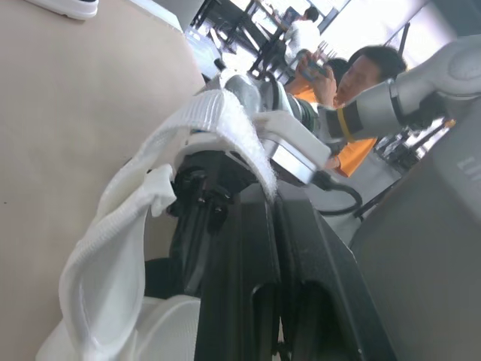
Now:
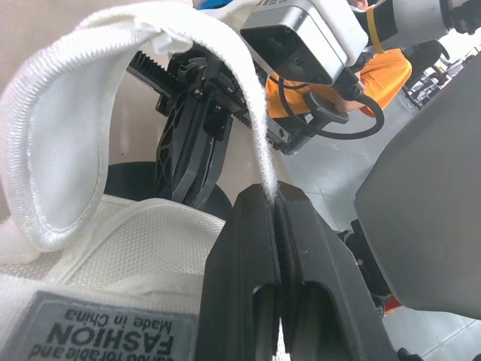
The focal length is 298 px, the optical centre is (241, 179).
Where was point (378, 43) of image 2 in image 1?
[349, 135]
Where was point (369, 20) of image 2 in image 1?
[339, 117]
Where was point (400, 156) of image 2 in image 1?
[375, 234]
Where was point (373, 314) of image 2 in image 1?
on the gripper
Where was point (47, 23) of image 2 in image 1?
[65, 130]
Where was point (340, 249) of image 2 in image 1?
on the gripper
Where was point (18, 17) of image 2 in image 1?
[43, 129]
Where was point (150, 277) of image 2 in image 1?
out of view
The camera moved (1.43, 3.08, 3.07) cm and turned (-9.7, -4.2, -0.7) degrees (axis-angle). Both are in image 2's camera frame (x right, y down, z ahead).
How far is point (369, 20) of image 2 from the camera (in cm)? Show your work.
In image 1: (339, 117)
Lens distortion: small
Without the rotation = (339, 117) rotated by (9.7, 4.2, 0.7) degrees = (371, 61)
Disparity in y = 61 − 20 = 41 px
Pixels from centre = 61 − 179 = -118 px
Depth = (focal length × move down − pixels from centre × move ahead) / disparity = (298 × 3.08 − (-118) × 3.07) / 41 = (917.84 − (-362.26)) / 41 = 1280.1 / 41 = 31.2 cm
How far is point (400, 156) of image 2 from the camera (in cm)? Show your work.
In image 1: (375, 234)
Lens distortion: small
Without the rotation = (375, 234) rotated by (9.7, 4.2, 0.7) degrees = (399, 186)
Disparity in y = 186 − 156 = 30 px
Pixels from centre = 186 − 179 = 7 px
Depth = (focal length × move down − pixels from centre × move ahead) / disparity = (298 × 3.08 − 7 × 3.07) / 30 = (917.84 − 21.49) / 30 = 896.35 / 30 = 29.9 cm
